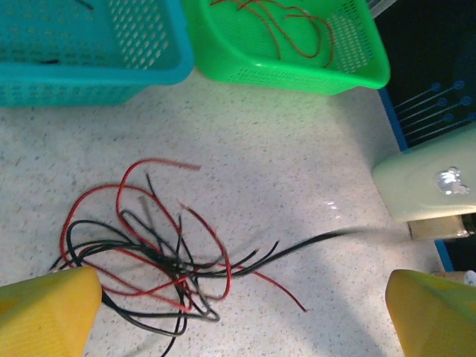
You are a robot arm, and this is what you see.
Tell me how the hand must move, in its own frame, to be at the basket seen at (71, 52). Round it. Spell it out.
nineteen centimetres left, five centimetres up, twenty-seven centimetres forward
